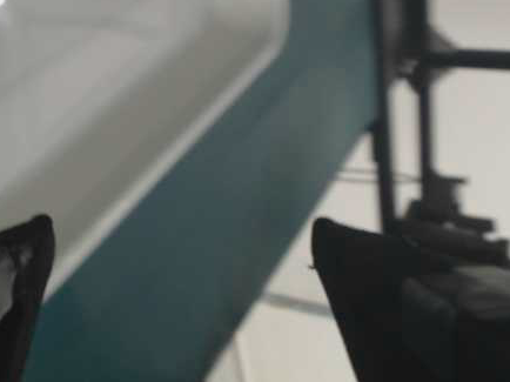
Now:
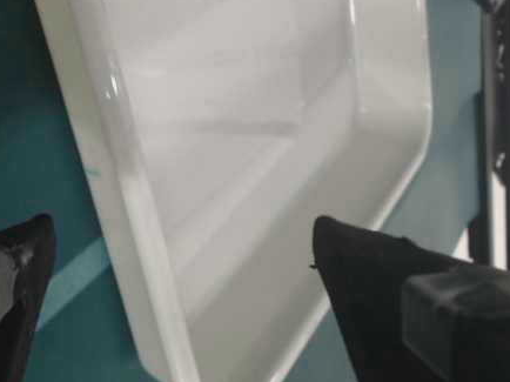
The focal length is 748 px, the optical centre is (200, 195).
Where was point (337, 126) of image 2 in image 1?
[183, 19]
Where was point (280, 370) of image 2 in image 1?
[77, 251]
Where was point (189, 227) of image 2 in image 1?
out of view
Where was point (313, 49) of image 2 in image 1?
out of view
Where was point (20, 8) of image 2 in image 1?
out of view
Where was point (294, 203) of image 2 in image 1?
[126, 95]
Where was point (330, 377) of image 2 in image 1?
[185, 270]
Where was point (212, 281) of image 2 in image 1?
[20, 167]
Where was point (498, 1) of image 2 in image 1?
out of view
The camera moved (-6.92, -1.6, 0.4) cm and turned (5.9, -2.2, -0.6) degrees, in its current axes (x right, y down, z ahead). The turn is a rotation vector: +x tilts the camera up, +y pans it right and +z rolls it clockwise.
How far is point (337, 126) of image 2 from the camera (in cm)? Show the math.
Match in image 1: (183, 19)
Lens distortion: small
Corrected for the turn = (183, 19) rotated by (-5.9, 2.2, 0.6) degrees = (213, 99)
Disparity in x = 213 - 337 = -124 px
Pixels from centre = 213 - 200 = 13 px
Depth = (focal length * move right - pixels from centre * move ahead) / disparity = (748 * (-6.92) - 13 * 0.4) / (-124) = (-5176.16 - 5.2) / (-124) = -5181.36 / (-124) = 41.8 cm
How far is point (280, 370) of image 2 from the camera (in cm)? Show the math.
Match in image 1: (77, 251)
Lens distortion: small
Corrected for the turn = (77, 251) rotated by (-5.9, 2.2, 0.6) degrees = (104, 328)
Disparity in x = 104 - 280 = -176 px
Pixels from centre = 104 - 200 = -96 px
Depth = (focal length * move right - pixels from centre * move ahead) / disparity = (748 * (-6.92) - (-96) * 0.4) / (-176) = (-5176.16 - (-38.4)) / (-176) = -5137.76 / (-176) = 29.2 cm
